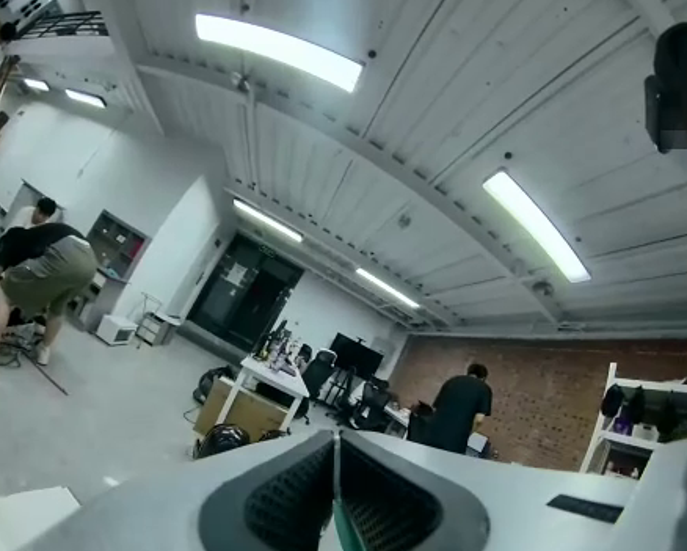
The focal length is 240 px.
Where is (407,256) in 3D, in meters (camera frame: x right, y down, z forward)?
(0.984, -0.304, 3.664)

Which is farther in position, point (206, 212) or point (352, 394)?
point (352, 394)

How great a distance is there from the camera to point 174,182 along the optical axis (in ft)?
9.282

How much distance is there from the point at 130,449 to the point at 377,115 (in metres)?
3.045

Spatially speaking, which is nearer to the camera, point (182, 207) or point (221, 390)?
point (221, 390)

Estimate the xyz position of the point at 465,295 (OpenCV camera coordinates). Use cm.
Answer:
(202.2, 29.6, 371.7)

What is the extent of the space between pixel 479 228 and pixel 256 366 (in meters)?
2.554

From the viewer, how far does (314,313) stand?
15.937ft

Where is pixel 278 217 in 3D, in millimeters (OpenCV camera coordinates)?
(-1096, -1007, 3974)

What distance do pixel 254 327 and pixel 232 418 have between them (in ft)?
10.723

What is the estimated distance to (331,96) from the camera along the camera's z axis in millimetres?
1858

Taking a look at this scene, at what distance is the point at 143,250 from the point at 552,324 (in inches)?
214.89

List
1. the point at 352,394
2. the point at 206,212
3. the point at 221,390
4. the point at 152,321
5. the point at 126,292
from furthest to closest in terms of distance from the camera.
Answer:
1. the point at 352,394
2. the point at 206,212
3. the point at 152,321
4. the point at 126,292
5. the point at 221,390

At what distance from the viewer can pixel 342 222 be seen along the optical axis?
3.662 metres

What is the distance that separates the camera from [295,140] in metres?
2.512

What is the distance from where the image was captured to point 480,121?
1473mm

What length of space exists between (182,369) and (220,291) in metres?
2.319

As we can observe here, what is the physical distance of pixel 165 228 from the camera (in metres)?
2.768

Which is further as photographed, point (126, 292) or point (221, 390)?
point (126, 292)

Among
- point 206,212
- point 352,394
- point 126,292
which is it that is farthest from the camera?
point 352,394

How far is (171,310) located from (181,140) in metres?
2.995

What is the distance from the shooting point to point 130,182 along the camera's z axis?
2599 millimetres

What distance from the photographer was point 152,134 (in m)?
2.837
